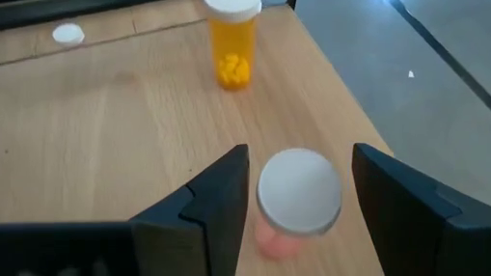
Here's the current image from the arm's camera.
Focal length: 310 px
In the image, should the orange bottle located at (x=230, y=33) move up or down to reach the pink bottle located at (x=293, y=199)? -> Down
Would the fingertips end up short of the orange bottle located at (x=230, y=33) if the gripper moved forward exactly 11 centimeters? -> No
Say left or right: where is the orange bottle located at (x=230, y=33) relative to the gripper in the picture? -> Left
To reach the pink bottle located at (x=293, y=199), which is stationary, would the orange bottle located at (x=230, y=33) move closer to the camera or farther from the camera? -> Closer
